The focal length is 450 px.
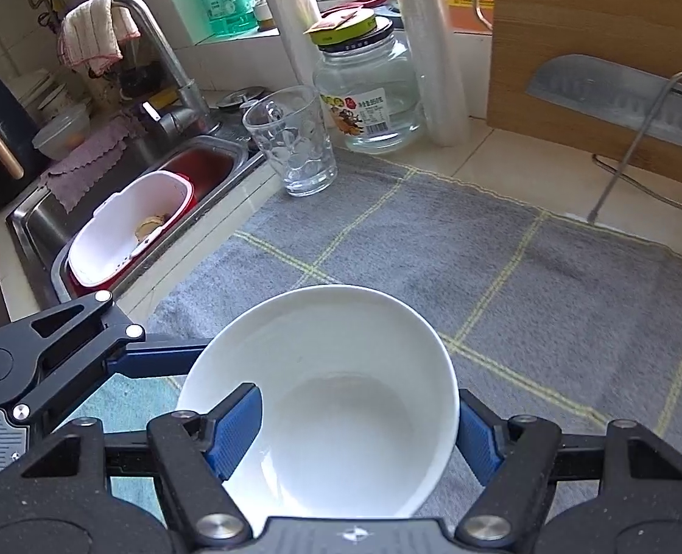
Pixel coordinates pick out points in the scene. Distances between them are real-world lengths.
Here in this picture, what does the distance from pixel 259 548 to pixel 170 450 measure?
3.6cm

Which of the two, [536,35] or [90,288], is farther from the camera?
[90,288]

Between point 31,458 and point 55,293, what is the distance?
592 mm

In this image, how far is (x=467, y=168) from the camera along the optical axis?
0.432 meters

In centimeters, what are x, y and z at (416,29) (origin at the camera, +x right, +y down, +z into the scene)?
(7.0, -23.6, 38.2)

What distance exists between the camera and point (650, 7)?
0.749 ft

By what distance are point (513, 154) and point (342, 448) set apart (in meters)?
0.372

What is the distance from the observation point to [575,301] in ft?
0.967

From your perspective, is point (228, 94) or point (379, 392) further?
point (228, 94)

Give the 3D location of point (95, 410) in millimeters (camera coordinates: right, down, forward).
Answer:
(-227, 121, 363)

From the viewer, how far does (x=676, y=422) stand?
213 mm

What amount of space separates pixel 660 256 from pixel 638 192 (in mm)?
81

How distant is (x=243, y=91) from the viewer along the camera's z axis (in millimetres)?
738

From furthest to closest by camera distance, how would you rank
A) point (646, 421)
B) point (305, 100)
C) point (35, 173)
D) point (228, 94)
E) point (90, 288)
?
point (35, 173) > point (228, 94) > point (90, 288) > point (305, 100) > point (646, 421)

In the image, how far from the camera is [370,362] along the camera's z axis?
0.541 feet

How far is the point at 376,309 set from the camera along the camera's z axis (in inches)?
6.34

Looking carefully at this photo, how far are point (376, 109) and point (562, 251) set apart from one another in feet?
0.792

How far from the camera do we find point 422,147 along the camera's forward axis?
1.575 feet

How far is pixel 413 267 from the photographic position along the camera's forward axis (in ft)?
1.170

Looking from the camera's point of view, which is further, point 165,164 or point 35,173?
point 35,173

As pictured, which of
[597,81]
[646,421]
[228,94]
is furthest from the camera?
[228,94]

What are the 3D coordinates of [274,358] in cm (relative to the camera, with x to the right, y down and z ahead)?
(-2.6, 3.1, 17.3)

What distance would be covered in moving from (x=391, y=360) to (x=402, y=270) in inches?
8.15
